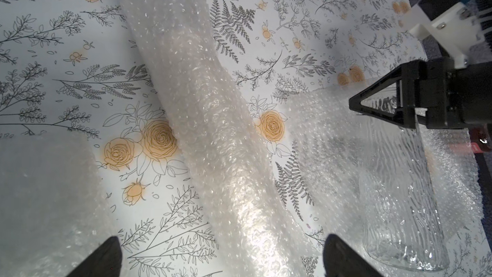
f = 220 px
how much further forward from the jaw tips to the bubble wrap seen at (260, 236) 0.060 m
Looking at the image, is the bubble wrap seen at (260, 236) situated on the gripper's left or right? right
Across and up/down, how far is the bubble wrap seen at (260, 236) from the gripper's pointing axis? 0.035 m to the right; 0.075 m down
